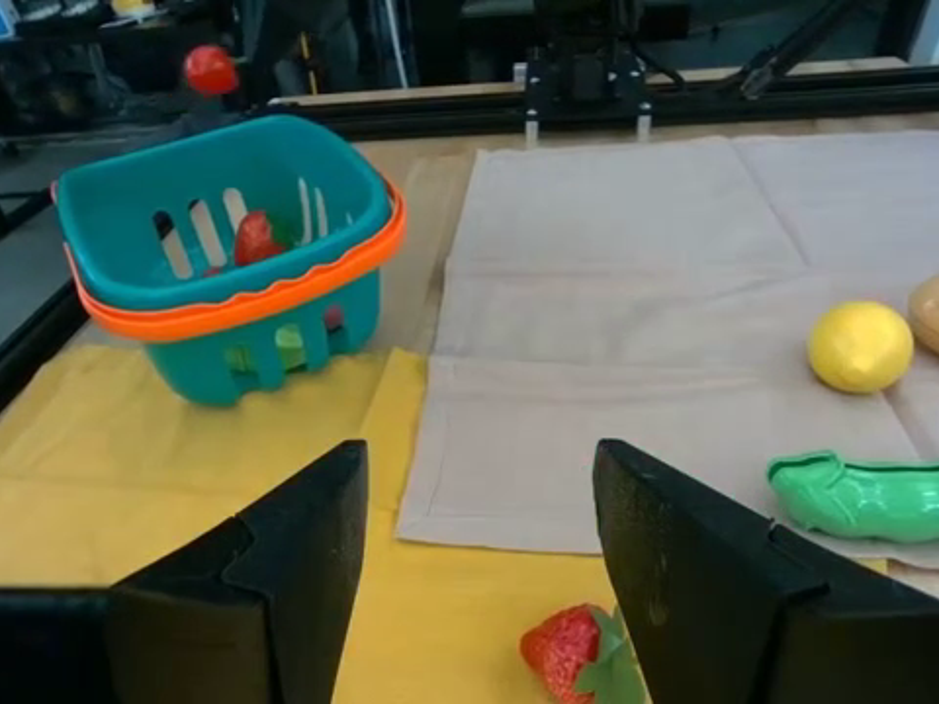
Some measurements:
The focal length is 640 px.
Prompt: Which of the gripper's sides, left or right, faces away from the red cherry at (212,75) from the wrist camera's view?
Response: right

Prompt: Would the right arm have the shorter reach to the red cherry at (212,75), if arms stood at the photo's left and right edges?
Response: no

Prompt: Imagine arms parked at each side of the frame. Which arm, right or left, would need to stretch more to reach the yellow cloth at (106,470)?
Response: right

